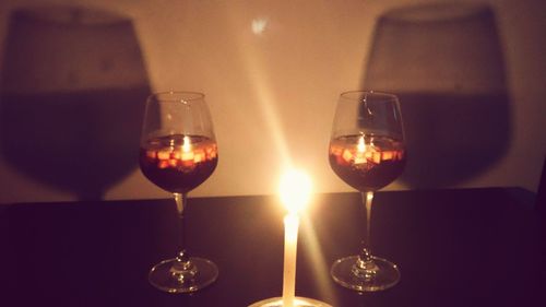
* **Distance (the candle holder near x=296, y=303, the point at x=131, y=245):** 0.267 m
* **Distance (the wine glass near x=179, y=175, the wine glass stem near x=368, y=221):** 0.208 m
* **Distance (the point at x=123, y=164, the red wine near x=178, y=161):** 0.260 m
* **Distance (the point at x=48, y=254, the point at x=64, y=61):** 0.271 m
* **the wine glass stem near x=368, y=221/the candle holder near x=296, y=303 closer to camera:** the candle holder
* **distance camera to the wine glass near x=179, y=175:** 0.842 m
